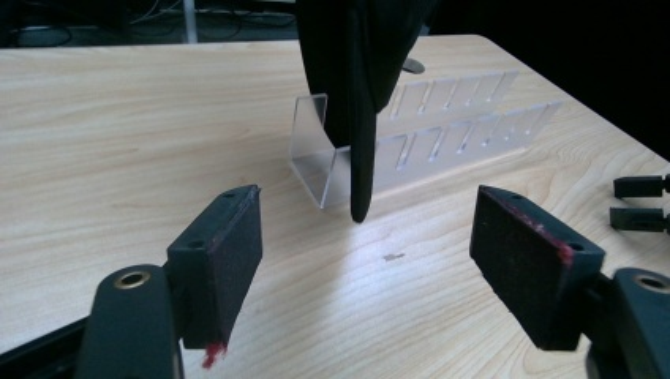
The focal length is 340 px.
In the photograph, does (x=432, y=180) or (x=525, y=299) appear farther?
(x=432, y=180)

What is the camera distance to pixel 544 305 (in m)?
0.074

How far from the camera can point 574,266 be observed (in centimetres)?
6.8

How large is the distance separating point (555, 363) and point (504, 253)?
263mm

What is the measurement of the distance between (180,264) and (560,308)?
79 millimetres

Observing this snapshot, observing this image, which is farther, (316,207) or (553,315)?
(316,207)

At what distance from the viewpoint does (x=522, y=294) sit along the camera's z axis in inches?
3.24

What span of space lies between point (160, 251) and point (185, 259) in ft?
0.750

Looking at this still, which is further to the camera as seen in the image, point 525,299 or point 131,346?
point 525,299

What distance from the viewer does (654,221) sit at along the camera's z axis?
1.209 feet

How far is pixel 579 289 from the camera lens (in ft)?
0.229

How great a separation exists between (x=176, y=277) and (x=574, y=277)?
0.081m

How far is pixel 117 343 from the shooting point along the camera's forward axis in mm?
51

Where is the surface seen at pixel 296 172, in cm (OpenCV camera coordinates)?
(-4.1, -1.8, 36.3)

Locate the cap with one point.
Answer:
(356, 87)

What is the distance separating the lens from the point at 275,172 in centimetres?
36.1

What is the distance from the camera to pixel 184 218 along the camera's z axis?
0.294 meters

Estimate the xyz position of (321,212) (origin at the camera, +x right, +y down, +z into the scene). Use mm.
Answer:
(-13, 22, 337)
